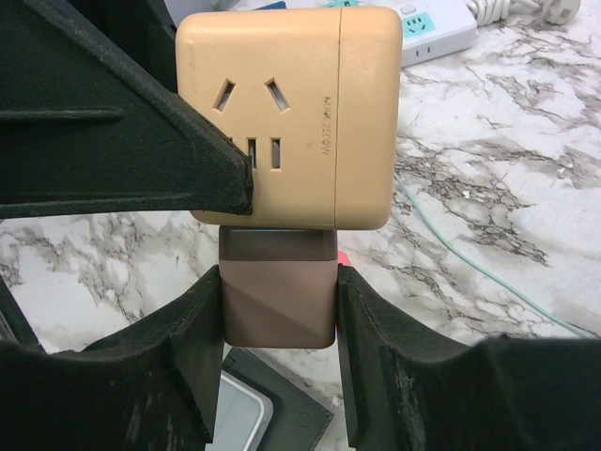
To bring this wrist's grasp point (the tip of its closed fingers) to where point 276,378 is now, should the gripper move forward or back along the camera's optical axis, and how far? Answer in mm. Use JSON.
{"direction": "forward", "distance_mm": 151}

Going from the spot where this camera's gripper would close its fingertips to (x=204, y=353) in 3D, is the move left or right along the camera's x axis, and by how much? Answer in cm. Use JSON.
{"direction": "left", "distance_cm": 2.1}

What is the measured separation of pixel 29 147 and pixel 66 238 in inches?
16.95

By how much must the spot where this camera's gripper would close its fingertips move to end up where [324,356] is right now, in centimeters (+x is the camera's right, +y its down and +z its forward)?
(2.4, 9.2, 17.0)

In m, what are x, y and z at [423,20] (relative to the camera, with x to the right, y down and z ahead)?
(0.137, -0.238, 0.418)

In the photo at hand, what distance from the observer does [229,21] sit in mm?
89

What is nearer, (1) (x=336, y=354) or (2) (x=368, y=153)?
(2) (x=368, y=153)

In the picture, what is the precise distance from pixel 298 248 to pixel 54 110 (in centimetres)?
7.5

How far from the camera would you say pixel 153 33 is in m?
0.148

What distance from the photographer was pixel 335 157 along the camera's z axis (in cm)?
9.3

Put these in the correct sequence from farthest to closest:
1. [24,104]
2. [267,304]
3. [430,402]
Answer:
[267,304] > [24,104] > [430,402]

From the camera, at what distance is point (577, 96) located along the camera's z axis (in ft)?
1.194

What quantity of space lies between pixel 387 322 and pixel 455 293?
0.254 meters

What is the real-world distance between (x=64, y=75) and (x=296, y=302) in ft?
0.291

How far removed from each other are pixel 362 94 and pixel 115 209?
6.8 centimetres

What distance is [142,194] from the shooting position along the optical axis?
3.62 inches

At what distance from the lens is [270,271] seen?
0.121m

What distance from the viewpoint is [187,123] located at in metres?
0.086

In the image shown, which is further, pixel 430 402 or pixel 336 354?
pixel 336 354

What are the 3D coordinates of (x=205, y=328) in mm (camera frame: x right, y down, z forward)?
(-27, 28, 102)

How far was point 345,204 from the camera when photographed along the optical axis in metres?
0.096

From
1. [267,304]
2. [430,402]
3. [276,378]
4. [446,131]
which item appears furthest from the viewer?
[446,131]

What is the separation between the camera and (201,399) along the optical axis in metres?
0.097

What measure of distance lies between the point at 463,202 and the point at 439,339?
0.302 meters

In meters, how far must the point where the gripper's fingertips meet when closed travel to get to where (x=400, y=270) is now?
0.209

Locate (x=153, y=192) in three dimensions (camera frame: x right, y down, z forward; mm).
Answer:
(-37, -9, 92)
